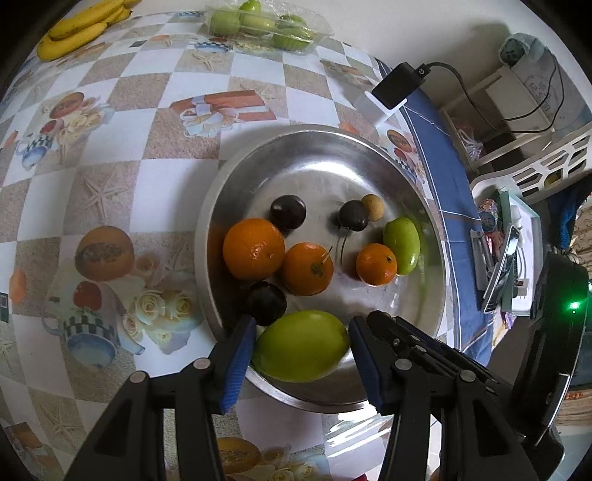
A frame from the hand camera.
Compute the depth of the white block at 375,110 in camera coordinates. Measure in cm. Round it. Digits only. 24
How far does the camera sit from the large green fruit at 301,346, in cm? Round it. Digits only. 10
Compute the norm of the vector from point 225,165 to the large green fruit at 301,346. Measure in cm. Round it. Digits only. 11
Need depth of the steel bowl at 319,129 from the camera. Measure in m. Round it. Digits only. 0.17
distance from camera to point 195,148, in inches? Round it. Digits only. 6
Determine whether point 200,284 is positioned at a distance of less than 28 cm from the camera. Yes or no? Yes.
